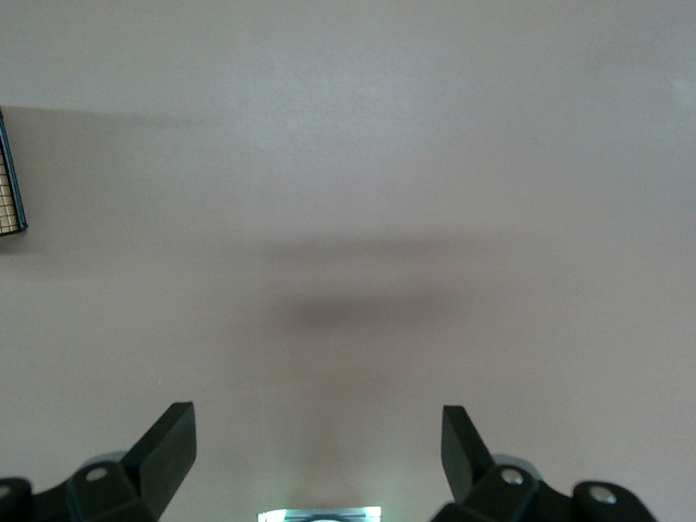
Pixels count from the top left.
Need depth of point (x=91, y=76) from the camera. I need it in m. approximately 0.512 metres
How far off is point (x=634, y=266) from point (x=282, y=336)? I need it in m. approximately 0.502 metres
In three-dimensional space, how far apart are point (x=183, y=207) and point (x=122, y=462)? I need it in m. approximately 0.477 metres
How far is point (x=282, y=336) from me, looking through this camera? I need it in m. approximately 0.594 metres
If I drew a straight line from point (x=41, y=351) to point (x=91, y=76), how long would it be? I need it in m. approximately 0.385 metres
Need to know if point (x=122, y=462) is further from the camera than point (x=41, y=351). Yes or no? no
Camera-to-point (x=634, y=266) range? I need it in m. approximately 0.581 metres
